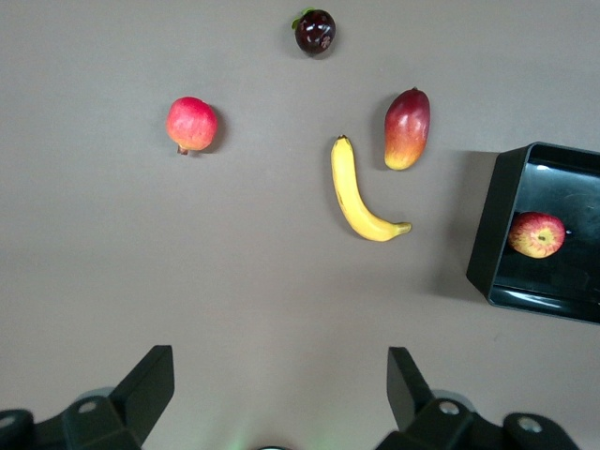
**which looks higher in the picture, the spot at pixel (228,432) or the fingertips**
the fingertips

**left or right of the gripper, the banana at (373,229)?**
right

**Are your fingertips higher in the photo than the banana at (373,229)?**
nope

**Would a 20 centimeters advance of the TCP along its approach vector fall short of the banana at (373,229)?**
yep

